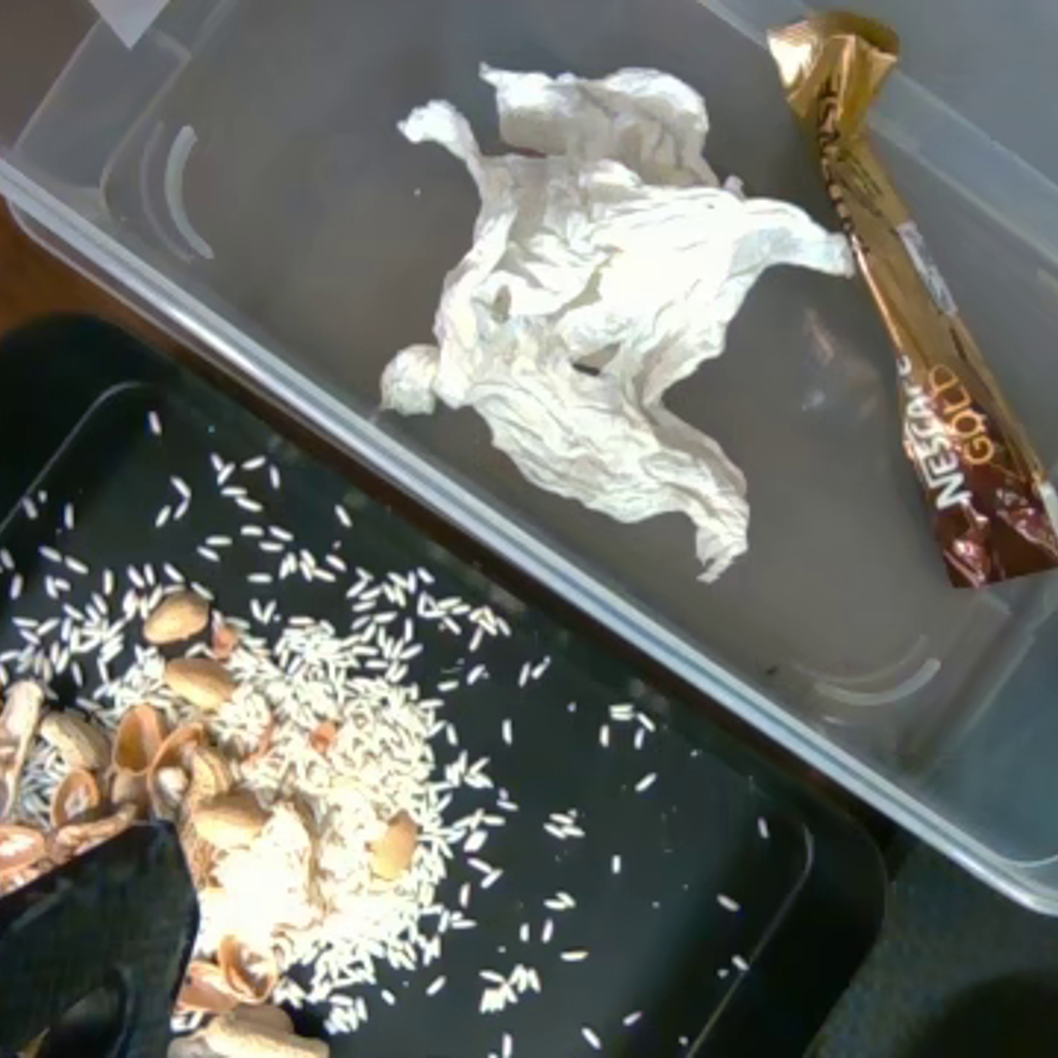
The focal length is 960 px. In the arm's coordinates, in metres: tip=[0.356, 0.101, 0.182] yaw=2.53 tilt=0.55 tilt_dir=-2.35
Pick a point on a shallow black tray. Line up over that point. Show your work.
Shallow black tray: pixel (45, 439)
Where the gripper would land: (595, 703)
Gap right in the picture ≈ -0.157 m
Gap up in the picture ≈ 0.073 m
Picture right, in the arm's axes = (cos(yaw), sin(yaw)) = (cos(2.53), sin(2.53)) = (-0.819, 0.574)
Picture up, in the arm's axes = (-sin(yaw), cos(yaw)) = (-0.574, -0.819)
Move = gap right × picture right + gap up × picture up = -0.157 × (-0.819, 0.574) + 0.073 × (-0.574, -0.819) = (0.087, -0.150) m
Target = tip + move = (0.356, 0.101) + (0.087, -0.150) = (0.443, -0.049) m
Length of the move = √(0.087² + (-0.150)²) = 0.173 m
Lined up already (within 0.02 m)? 0.173 ≥ 0.02, so no
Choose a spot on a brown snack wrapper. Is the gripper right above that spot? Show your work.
Brown snack wrapper: pixel (1003, 533)
Where the gripper would land: (595, 703)
Gap right in the picture ≈ 0.114 m
Gap up in the picture ≈ 0.050 m
Picture right, in the arm's axes = (cos(yaw), sin(yaw)) = (cos(2.53), sin(2.53)) = (-0.819, 0.574)
Picture up, in the arm's axes = (-sin(yaw), cos(yaw)) = (-0.574, -0.819)
Move = gap right × picture right + gap up × picture up = 0.114 × (-0.819, 0.574) + 0.050 × (-0.574, -0.819) = (-0.122, 0.024) m
Target = tip + move = (0.356, 0.101) + (-0.122, 0.024) = (0.234, 0.125) m
Length of the move = √((-0.122)² + 0.024²) = 0.124 m
Lined up (within 0.02 m)? 0.124 ≥ 0.02, so no
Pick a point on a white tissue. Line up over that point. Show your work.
White tissue: pixel (598, 283)
Where the gripper would land: (595, 703)
Gap right in the picture ≈ -0.003 m
Gap up in the picture ≈ 0.111 m
Picture right, in the arm's axes = (cos(yaw), sin(yaw)) = (cos(2.53), sin(2.53)) = (-0.819, 0.574)
Picture up, in the arm's axes = (-sin(yaw), cos(yaw)) = (-0.574, -0.819)
Move = gap right × picture right + gap up × picture up = -0.003 × (-0.819, 0.574) + 0.111 × (-0.574, -0.819) = (-0.061, -0.093) m
Target = tip + move = (0.356, 0.101) + (-0.061, -0.093) = (0.295, 0.008) m
Length of the move = √((-0.061)² + (-0.093)²) = 0.111 m
Lined up already (within 0.02 m)? 0.111 ≥ 0.02, so no
